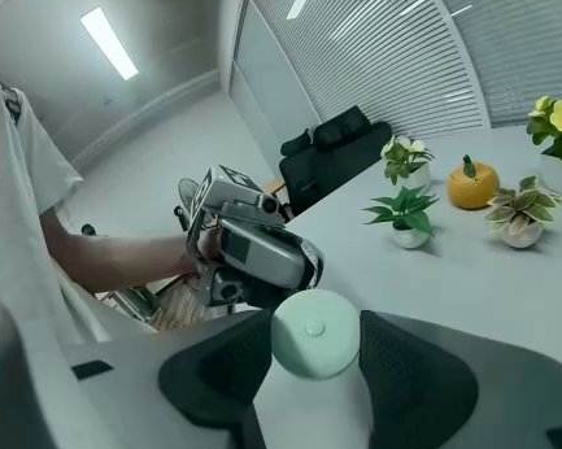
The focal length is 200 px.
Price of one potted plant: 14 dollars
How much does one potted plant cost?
One potted plant costs 14 dollars.
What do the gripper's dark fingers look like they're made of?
Black plastic or rubber
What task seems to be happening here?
A gripper seems to be picking up or moving a round, pale green object at a table.
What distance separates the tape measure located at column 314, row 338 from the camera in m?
0.09
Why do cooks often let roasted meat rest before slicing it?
Resting helps the meat keep more of its juices when it is cut.
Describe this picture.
A tilted wide-angle view shows a dark gripper with a round pale green object between its jaws, a white table with small potted plants, and a person's arm holding another device.
